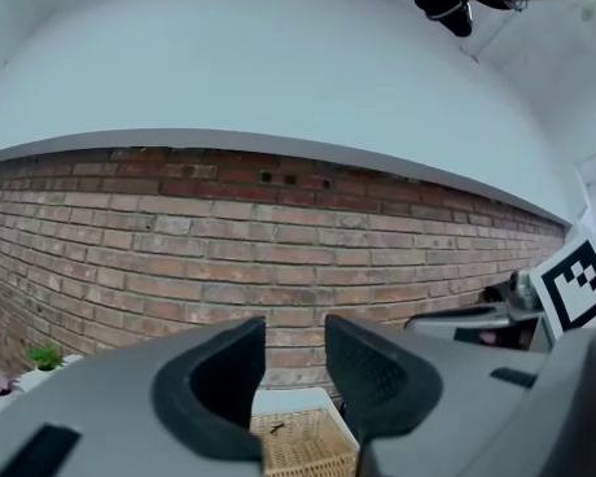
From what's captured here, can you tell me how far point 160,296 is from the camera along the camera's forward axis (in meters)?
0.46

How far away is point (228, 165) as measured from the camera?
55.2 centimetres

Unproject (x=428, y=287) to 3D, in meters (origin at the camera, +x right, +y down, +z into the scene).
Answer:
(0.463, 0.179, 0.622)

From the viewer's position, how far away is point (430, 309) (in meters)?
0.61

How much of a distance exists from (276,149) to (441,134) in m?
0.59

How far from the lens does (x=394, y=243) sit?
62.0cm

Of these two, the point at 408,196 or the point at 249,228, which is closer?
the point at 249,228

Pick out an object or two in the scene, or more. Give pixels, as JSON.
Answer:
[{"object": "wicker box", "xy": [301, 456]}]

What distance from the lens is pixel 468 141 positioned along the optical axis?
0.58 meters

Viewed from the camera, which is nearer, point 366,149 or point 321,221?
point 366,149

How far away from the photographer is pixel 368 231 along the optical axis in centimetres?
60.7

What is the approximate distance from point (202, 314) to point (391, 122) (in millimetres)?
785

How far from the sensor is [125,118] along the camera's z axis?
369 millimetres

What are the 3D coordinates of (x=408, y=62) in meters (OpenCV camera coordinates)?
(0.471, -0.725, 0.571)

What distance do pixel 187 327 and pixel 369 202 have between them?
664mm

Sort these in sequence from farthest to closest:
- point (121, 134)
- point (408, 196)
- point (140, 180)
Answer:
point (408, 196), point (140, 180), point (121, 134)

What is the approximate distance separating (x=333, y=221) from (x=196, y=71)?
24.60 inches

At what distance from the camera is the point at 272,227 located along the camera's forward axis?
1.807ft
